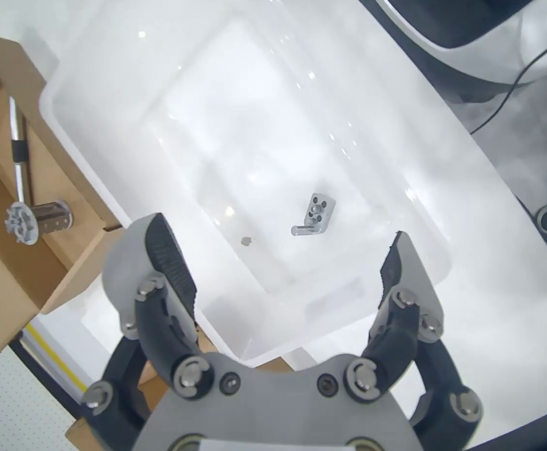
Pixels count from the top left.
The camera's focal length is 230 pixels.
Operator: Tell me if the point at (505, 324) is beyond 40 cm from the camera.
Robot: No.
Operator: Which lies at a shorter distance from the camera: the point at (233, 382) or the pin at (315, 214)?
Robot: point at (233, 382)
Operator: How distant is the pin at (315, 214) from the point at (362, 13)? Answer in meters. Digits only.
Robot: 0.181
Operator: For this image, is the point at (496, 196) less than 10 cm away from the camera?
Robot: No.
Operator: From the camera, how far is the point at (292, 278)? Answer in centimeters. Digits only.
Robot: 27.1
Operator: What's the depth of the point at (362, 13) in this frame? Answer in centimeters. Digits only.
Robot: 19.2
